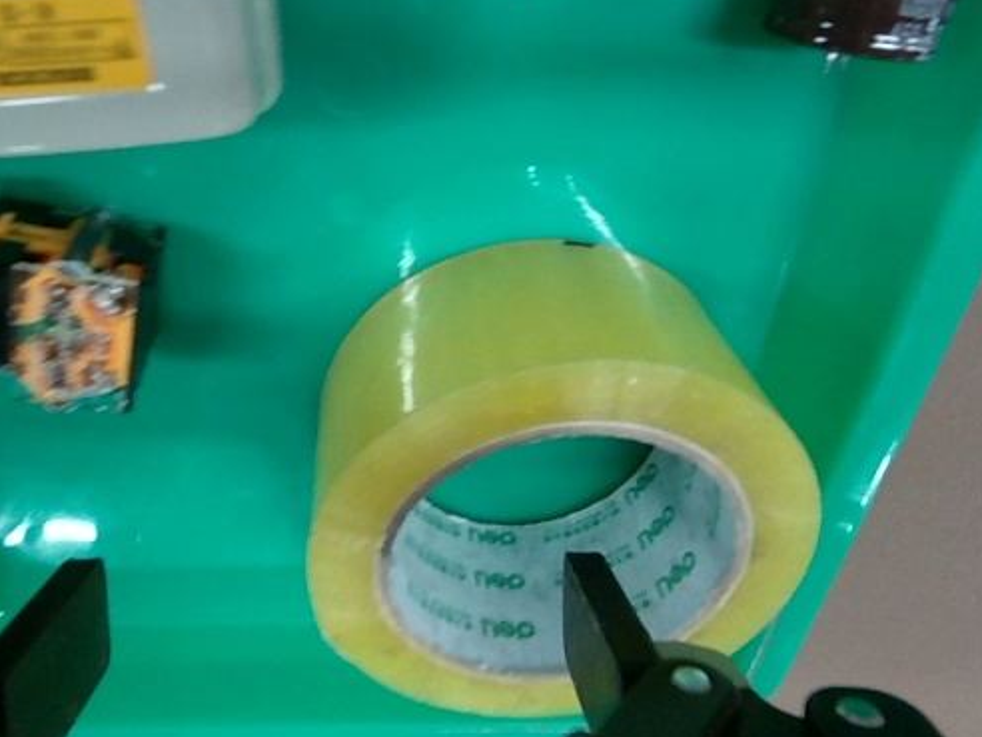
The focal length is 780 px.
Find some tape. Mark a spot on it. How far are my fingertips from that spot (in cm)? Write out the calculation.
Where the fingertips would meet: at (338, 570), depth ≈ 16.4 cm
Tape: at (561, 480), depth ≈ 22.2 cm
Forward = object depth − fingertip depth = 22.2 − 16.4 = 5.8 cm
Right of the fingertips ≈ 6.0 cm
Down from the fingertips ≈ -0.4 cm
Straight-line distance = √(forward² + right² + down²) = √(5.8² + 6.0² + (-0.4)²) = 8.4 cm
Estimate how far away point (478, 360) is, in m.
0.152
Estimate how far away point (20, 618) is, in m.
0.125
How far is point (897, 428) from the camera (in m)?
0.176
